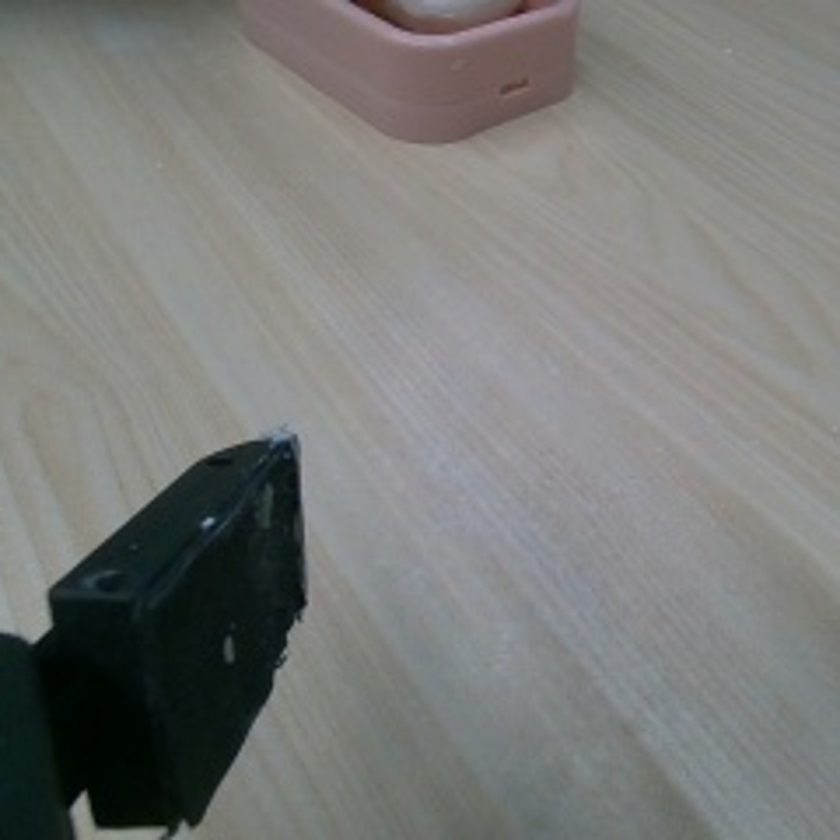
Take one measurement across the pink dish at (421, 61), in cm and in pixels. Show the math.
Physical size ≈ 10.2 cm
Opposite edges: (295, 71), (575, 71)
Apparent size = 575 - 295 = 280 px
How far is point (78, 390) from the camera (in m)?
0.18
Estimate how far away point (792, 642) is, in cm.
15.2
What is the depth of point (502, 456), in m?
0.18
